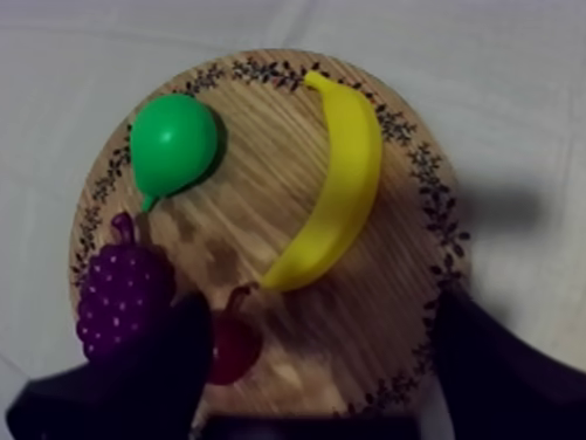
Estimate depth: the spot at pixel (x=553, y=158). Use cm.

The photo places the spot at pixel (x=553, y=158) at a depth of 27.0 cm.

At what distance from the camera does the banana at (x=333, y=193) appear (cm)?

Measured from the camera, the banana at (x=333, y=193) is 26.4 cm away.

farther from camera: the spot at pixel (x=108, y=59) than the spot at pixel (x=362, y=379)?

yes

